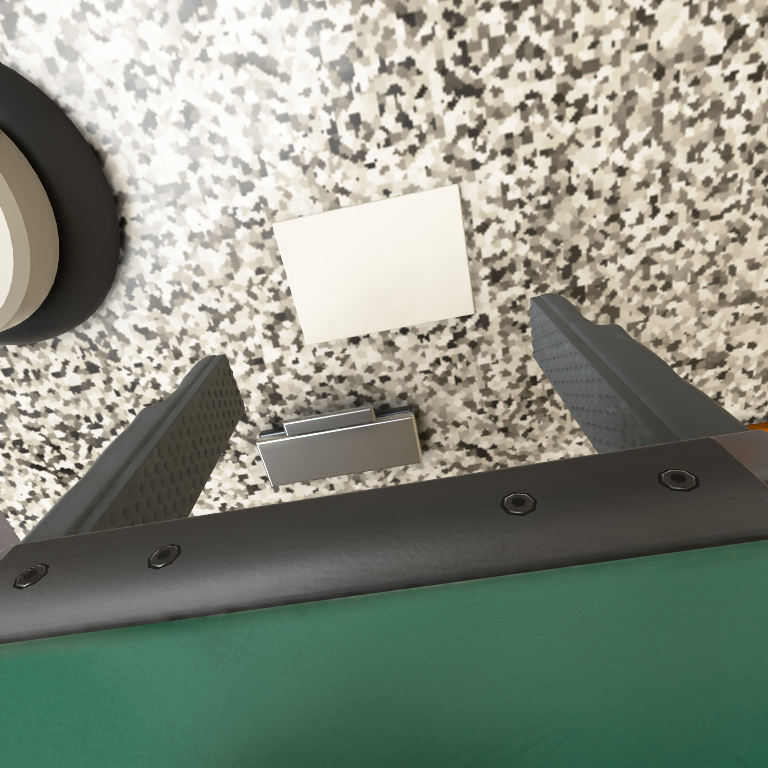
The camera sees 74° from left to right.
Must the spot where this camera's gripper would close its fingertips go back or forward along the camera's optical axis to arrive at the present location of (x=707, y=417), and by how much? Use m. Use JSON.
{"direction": "back", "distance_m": 0.092}

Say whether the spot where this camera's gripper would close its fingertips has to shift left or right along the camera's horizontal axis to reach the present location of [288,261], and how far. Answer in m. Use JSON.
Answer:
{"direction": "left", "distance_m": 0.045}

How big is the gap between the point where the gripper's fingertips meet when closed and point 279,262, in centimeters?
9.6

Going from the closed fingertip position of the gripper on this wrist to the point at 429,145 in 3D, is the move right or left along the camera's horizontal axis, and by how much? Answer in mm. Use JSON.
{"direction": "right", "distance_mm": 22}

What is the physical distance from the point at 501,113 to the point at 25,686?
0.797 feet

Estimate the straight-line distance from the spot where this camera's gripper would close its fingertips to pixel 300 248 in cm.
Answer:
9.0

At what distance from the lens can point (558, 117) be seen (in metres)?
0.22

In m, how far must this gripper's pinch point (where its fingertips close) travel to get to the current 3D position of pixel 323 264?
0.08

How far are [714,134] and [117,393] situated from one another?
32.4cm

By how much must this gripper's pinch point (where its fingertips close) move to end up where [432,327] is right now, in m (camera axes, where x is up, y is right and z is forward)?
(0.019, 0.027, 0.079)

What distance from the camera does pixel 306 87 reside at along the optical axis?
217 millimetres

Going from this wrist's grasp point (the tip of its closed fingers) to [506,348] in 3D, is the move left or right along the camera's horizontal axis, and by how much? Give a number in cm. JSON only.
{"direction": "right", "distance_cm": 6.7}

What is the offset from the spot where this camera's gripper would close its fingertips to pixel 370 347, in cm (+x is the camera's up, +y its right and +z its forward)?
(0.9, -0.6, 8.4)

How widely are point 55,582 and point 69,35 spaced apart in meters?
0.24

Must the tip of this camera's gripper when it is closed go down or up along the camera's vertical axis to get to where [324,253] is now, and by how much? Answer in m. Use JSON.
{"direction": "up", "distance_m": 0.053}

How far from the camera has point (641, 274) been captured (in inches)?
9.92

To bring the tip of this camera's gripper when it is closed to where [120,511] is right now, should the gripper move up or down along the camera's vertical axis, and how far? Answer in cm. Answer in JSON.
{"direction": "down", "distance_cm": 3.8}

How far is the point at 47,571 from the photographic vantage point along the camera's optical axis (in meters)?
0.07

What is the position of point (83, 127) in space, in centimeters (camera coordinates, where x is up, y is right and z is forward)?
(11.4, -13.4, 22.4)

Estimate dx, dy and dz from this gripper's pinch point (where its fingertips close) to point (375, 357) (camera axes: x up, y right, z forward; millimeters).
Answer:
(4, -3, 86)
